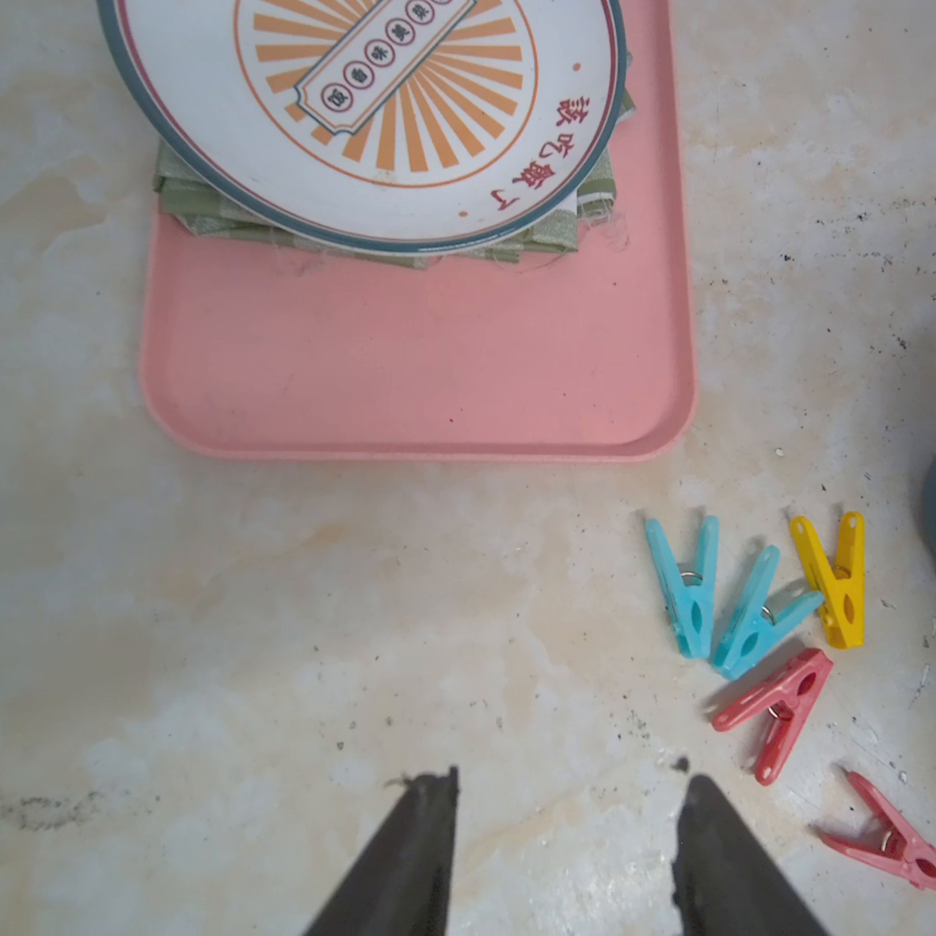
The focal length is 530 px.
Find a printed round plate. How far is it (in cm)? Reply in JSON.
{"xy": [399, 119], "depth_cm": 22.2}
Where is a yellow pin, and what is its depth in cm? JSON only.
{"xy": [838, 577], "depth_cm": 23.2}
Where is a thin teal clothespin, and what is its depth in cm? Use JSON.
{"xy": [684, 584], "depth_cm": 21.4}
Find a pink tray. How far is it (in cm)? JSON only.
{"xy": [304, 356], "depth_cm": 21.6}
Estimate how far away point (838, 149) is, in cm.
27.6
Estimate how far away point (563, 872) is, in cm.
20.0
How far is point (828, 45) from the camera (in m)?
0.285
